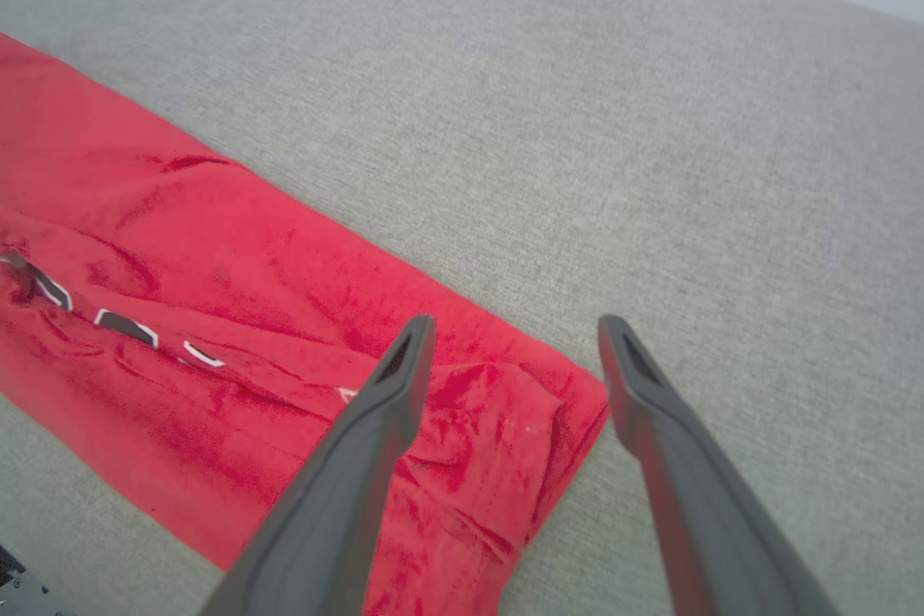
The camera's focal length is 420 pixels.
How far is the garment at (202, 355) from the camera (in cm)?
17.1
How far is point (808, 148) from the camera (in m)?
0.205
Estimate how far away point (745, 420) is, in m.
0.160
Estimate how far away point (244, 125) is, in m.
0.224
